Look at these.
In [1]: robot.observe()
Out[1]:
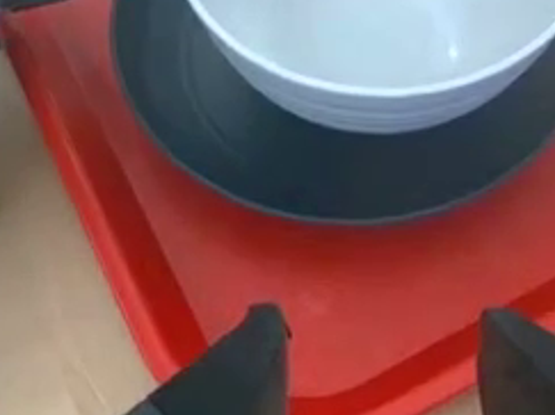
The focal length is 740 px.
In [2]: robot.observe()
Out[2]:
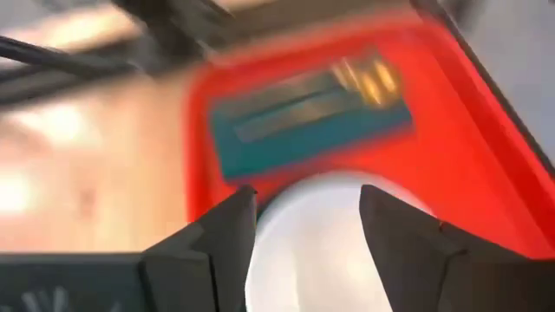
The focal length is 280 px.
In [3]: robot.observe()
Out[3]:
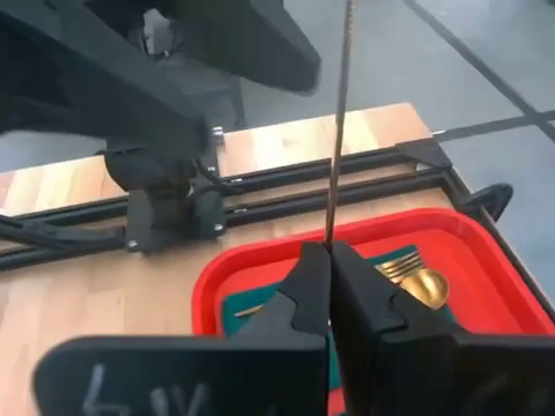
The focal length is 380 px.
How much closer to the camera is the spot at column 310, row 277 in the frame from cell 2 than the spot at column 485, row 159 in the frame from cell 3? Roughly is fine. 1601 mm.
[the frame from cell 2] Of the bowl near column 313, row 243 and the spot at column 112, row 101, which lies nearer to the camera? The bowl near column 313, row 243.
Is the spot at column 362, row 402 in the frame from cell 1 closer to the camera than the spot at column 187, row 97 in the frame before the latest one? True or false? True.
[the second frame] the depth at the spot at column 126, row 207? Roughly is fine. ~352 mm.
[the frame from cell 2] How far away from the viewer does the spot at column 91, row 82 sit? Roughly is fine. ~452 mm.
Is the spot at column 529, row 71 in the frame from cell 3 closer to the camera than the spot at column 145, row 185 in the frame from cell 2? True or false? False.
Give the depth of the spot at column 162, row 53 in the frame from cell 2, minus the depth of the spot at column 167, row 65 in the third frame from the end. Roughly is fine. 114 mm.
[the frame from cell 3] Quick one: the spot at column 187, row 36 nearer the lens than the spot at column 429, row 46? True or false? True.
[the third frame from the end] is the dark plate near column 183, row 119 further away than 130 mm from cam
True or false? True.
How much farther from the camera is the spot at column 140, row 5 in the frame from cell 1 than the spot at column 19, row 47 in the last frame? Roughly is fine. 223 mm.
